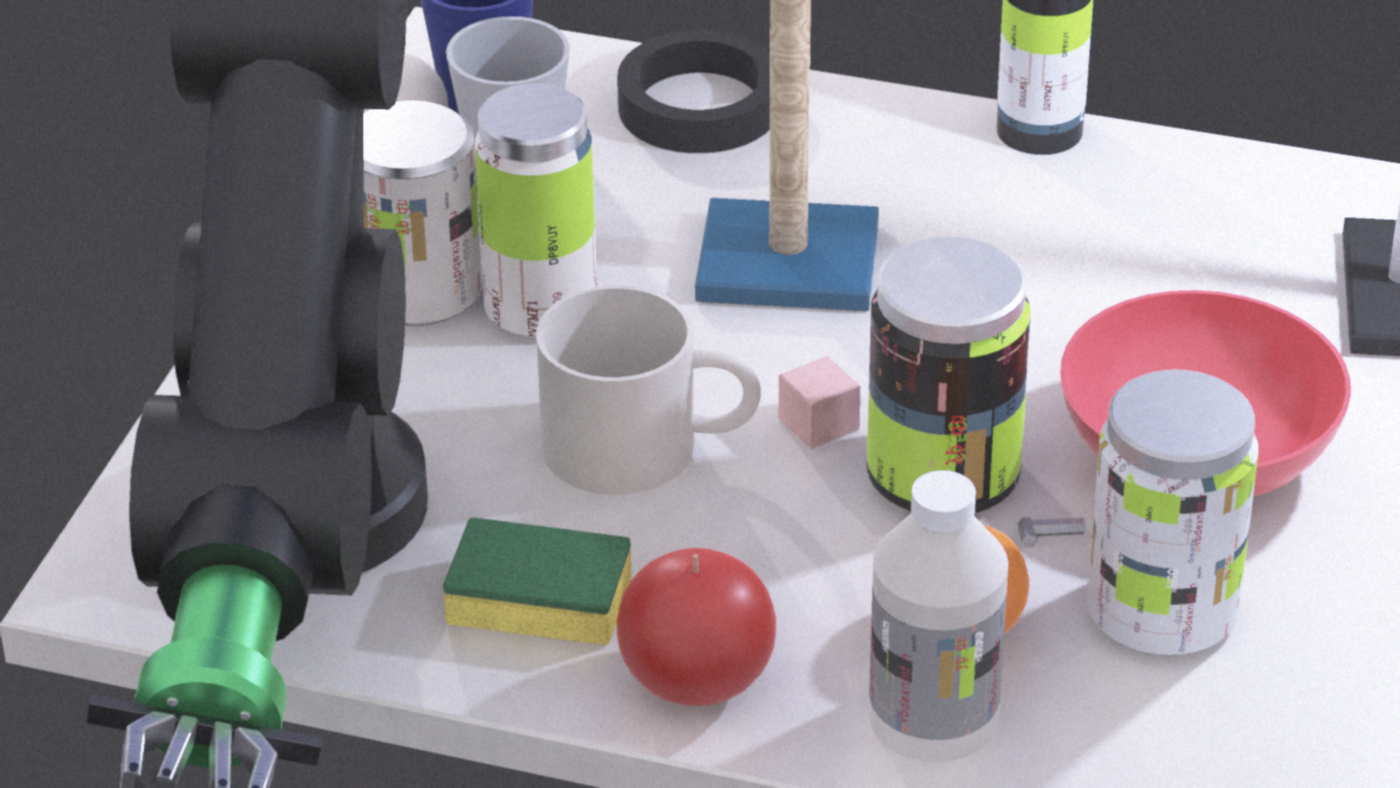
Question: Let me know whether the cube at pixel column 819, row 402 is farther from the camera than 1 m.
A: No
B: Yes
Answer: B: Yes

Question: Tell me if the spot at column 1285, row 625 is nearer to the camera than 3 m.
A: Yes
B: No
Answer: A: Yes

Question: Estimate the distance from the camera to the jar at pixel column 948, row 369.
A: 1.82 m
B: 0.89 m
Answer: A: 1.82 m

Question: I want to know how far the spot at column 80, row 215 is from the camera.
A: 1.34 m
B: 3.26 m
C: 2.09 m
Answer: B: 3.26 m

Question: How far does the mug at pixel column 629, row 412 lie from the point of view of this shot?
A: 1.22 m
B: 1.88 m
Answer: B: 1.88 m

